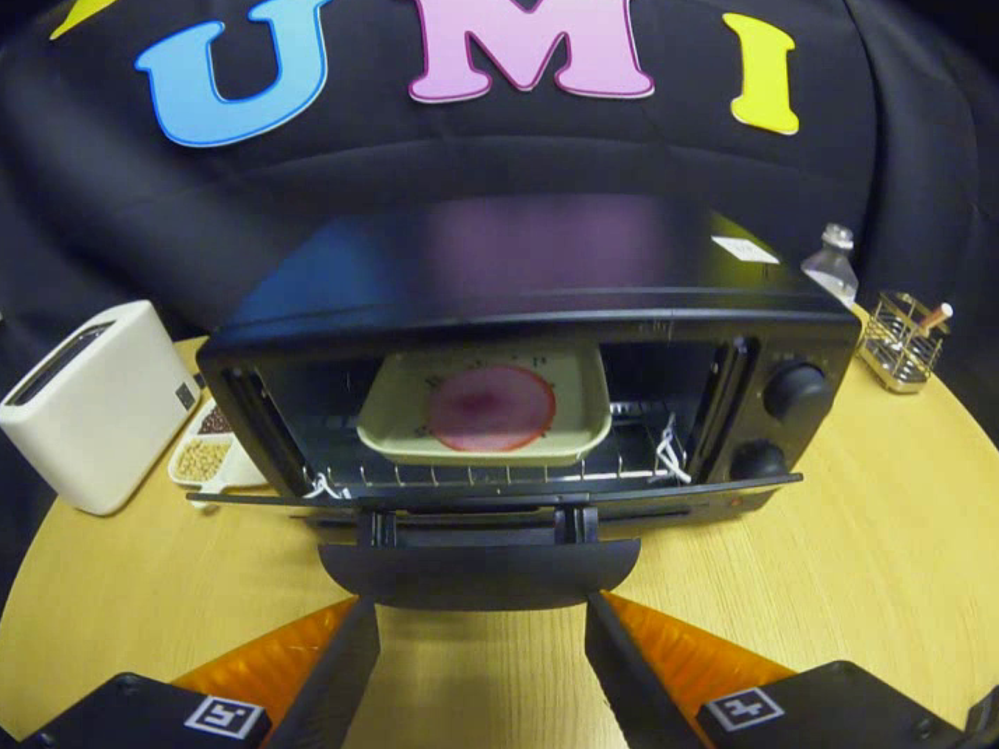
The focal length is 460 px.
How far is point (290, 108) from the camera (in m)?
0.457
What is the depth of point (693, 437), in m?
0.219
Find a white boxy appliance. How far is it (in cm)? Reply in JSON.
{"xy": [100, 405], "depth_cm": 29.7}
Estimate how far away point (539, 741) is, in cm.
18.1
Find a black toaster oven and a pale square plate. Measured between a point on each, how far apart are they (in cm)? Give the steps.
Black toaster oven: pixel (533, 319), depth: about 15.6 cm
Pale square plate: pixel (407, 427), depth: about 27.6 cm
Difference across the image: about 7.6 cm
Depth difference = 27.6 - 15.6 = 12.0 cm
Distance = sqrt(difference across the image^2 + depth difference^2) = sqrt(7.6^2 + 12.0^2) = 14.2 cm
